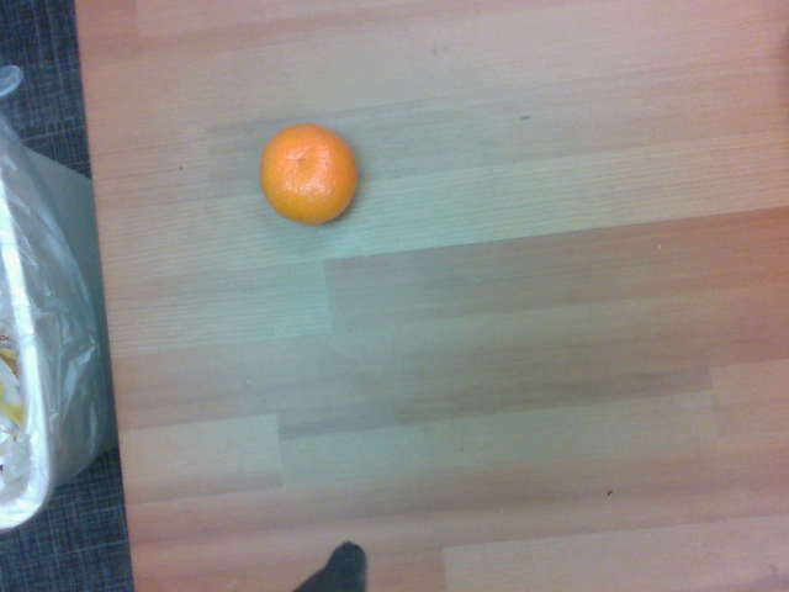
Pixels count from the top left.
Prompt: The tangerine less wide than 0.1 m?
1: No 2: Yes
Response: 2

